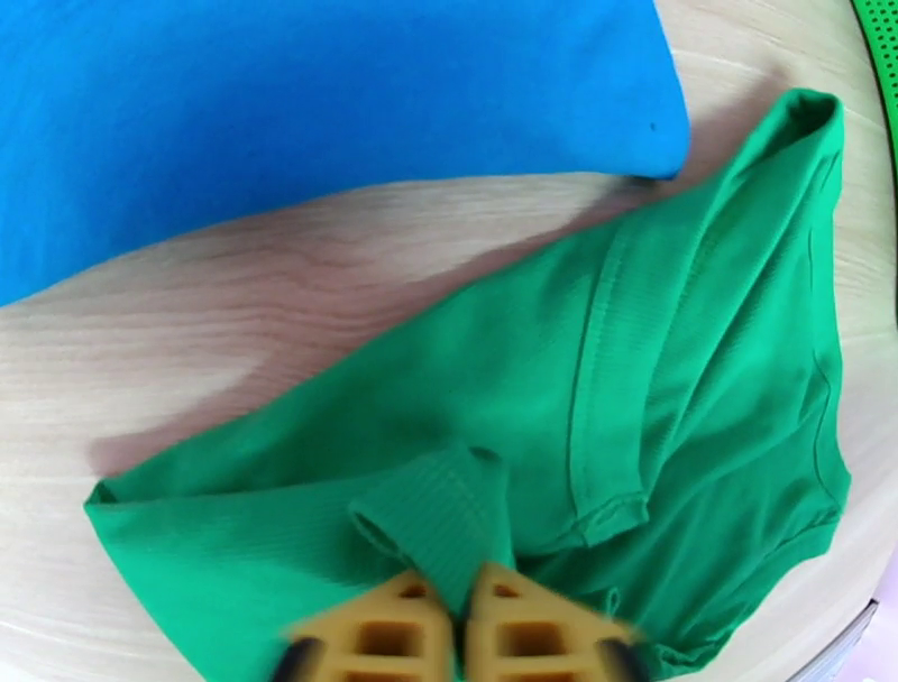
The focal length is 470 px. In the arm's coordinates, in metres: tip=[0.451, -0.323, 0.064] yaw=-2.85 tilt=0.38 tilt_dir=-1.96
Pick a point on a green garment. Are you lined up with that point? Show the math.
Green garment: pixel (584, 370)
Where the gripper would land: (422, 483)
Offset right in the image ≈ 0.041 m
Offset up in the image ≈ 0.037 m
Image right, in the arm's axes = (cos(yaw), sin(yaw)) = (cos(-2.85), sin(-2.85)) = (-0.958, -0.287)
Image up, in the arm's axes = (-sin(yaw), cos(yaw)) = (0.287, -0.958)
Move = offset right × image right + offset up × image up = 0.041 × (-0.958, -0.287) + 0.037 × (0.287, -0.958) = (-0.029, -0.047) m
New position = tip + move = (0.451, -0.323) + (-0.029, -0.047) = (0.422, -0.370) m
Length of the move = √((-0.029)² + (-0.047)²) = 0.055 m
Lined up (within 0.02 m)? 0.055 ≥ 0.02, so no
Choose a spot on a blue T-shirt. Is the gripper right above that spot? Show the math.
Blue T-shirt: pixel (280, 100)
Where the gripper would land: (422, 483)
Offset right in the image ≈ -0.037 m
Offset up in the image ≈ 0.104 m
Image right, in the arm's axes = (cos(yaw), sin(yaw)) = (cos(-2.85), sin(-2.85)) = (-0.958, -0.287)
Image up, in the arm's axes = (-sin(yaw), cos(yaw)) = (0.287, -0.958)
Move = offset right × image right + offset up × image up = -0.037 × (-0.958, -0.287) + 0.104 × (0.287, -0.958) = (0.065, -0.089) m
New position = tip + move = (0.451, -0.323) + (0.065, -0.089) = (0.516, -0.412) m
Length of the move = √(0.065² + (-0.089)²) = 0.110 m
Lined up (within 0.02 m)? 0.110 ≥ 0.02, so no
